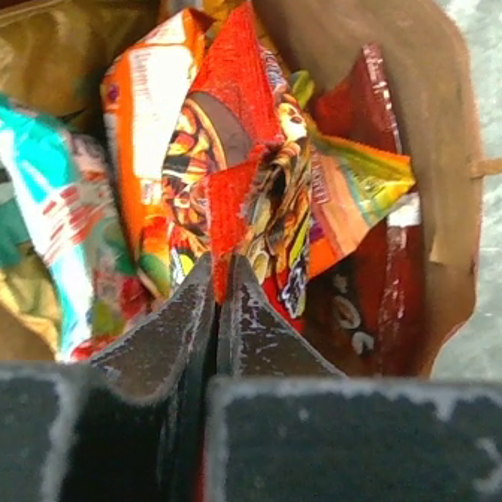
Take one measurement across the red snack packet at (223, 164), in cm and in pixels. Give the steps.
Physical span: about 4.1 cm
Edges: (165, 164), (308, 164)
Span in pixels = 308 - 165 = 143 px
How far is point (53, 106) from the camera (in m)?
0.325
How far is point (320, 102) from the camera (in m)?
0.334
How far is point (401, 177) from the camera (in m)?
0.234
